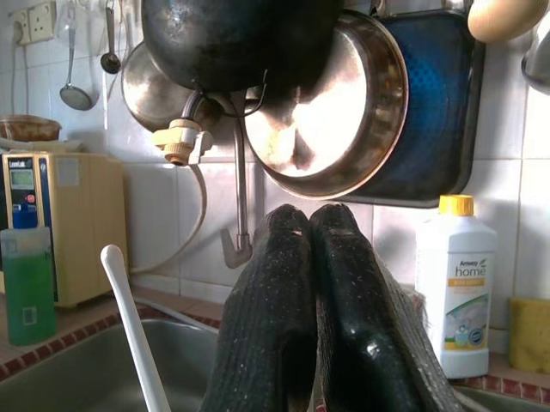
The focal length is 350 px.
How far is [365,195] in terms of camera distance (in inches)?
20.40

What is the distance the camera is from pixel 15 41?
845 mm

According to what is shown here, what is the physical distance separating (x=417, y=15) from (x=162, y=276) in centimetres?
64.5

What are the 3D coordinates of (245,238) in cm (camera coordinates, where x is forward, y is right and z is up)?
(60.6, -5.2, -6.2)

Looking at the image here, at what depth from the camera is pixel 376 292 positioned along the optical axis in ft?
0.20

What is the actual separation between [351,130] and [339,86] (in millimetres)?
61

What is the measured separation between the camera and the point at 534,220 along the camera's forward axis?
464 mm

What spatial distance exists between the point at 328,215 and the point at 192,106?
1.373 feet

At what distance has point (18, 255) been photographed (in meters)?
0.50

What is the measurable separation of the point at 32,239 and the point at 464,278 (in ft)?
1.98

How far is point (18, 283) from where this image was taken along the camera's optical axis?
50.3cm

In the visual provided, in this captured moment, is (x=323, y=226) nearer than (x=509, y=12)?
Yes

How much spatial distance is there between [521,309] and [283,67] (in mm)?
447

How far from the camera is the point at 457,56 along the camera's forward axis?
0.44 meters

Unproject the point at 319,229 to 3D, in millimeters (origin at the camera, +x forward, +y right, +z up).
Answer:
(83, 11, -6)

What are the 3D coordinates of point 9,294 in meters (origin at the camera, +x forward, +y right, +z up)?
(0.506, -0.392, -0.136)

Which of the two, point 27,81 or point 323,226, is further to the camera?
point 27,81

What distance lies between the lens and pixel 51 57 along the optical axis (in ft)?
2.63

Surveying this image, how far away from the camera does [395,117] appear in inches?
17.69

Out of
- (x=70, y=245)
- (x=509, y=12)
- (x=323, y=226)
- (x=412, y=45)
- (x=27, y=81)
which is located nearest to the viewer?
(x=323, y=226)

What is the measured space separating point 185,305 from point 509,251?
546 mm

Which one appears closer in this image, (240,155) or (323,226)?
(323,226)

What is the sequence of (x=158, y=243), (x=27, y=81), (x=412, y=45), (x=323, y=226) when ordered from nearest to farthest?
1. (x=323, y=226)
2. (x=412, y=45)
3. (x=158, y=243)
4. (x=27, y=81)
